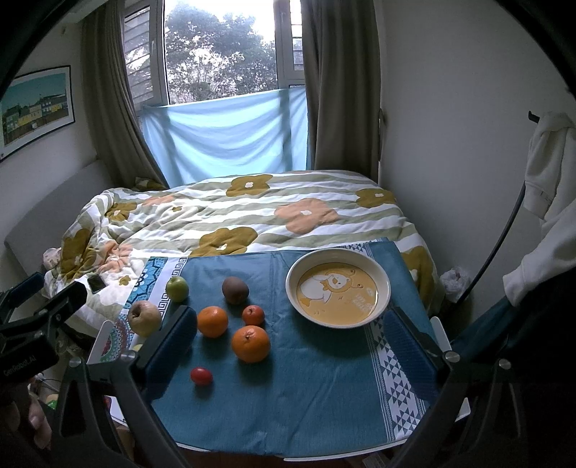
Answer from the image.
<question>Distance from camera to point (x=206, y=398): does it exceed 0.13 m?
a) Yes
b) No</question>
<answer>a</answer>
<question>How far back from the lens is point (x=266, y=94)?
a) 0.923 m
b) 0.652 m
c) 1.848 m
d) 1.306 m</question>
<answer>d</answer>
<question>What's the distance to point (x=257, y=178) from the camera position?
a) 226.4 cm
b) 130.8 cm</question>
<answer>b</answer>
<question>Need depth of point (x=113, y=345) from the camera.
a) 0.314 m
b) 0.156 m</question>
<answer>a</answer>
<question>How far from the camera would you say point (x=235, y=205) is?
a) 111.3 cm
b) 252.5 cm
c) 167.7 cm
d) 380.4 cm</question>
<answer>a</answer>
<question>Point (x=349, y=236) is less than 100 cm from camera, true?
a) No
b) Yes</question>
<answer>b</answer>
